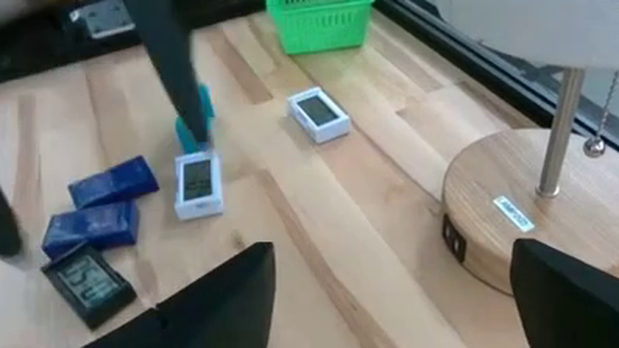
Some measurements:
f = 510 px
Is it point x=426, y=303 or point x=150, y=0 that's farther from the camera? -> point x=426, y=303
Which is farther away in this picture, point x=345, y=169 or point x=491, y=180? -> point x=345, y=169
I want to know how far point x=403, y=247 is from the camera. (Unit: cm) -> approximately 35.2 centimeters
